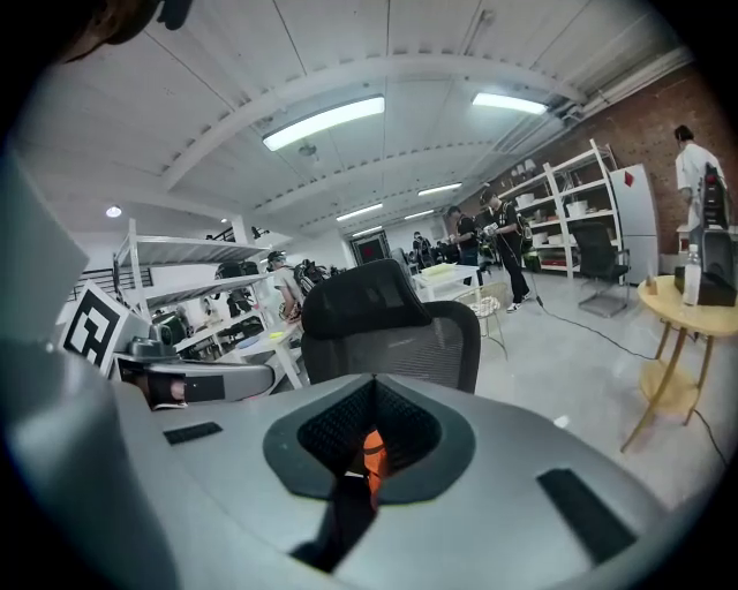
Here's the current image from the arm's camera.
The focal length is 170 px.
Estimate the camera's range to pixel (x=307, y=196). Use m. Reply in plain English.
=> Maybe 3.03m.
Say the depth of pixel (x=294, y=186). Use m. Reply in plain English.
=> I'd say 2.77m.
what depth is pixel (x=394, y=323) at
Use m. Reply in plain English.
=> Roughly 0.42m.
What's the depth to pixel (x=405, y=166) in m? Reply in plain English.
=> 2.95m.
